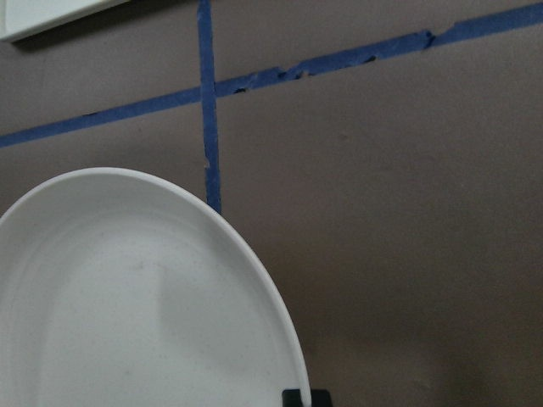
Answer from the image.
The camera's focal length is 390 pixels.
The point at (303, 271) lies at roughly 22 centimeters from the camera.
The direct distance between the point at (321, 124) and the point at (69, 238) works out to 15 centimeters.
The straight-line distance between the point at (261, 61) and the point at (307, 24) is 3 centimeters.
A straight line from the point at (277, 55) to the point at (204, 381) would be 18 centimeters long.
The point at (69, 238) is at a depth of 21 centimeters.
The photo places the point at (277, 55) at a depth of 23 centimeters.
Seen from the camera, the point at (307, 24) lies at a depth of 23 centimeters.
